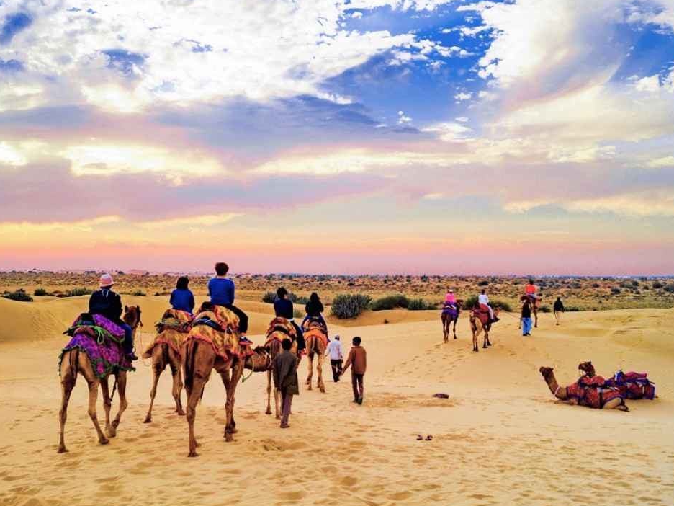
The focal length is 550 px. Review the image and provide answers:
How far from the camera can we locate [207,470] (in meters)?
9.16

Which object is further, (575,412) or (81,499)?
(575,412)

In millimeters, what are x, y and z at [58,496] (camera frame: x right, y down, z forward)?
(-3871, 3398, 7799)

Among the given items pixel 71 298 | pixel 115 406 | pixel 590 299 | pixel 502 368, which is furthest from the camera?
pixel 590 299

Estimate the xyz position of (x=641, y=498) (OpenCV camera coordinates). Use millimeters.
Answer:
(4388, 3540, 7931)

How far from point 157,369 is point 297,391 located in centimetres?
354

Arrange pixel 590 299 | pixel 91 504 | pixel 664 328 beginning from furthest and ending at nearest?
pixel 590 299
pixel 664 328
pixel 91 504

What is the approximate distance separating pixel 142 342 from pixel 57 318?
5944 millimetres

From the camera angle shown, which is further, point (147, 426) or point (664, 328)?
point (664, 328)

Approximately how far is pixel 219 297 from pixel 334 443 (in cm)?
373

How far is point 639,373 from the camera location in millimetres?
19995

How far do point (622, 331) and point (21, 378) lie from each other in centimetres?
2682

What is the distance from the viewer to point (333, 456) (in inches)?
395

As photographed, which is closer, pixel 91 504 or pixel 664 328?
pixel 91 504

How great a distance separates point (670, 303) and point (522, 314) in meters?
38.8

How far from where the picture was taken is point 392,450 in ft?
34.3

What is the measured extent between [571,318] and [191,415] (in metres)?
28.7

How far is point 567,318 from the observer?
3391 centimetres

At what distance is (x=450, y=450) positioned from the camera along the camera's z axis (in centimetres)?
1063

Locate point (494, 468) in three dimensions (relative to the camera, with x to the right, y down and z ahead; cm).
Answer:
(269, 367, 943)

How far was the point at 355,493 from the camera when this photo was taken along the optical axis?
8072 millimetres

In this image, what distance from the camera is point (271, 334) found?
1360 centimetres

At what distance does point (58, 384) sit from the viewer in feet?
68.9
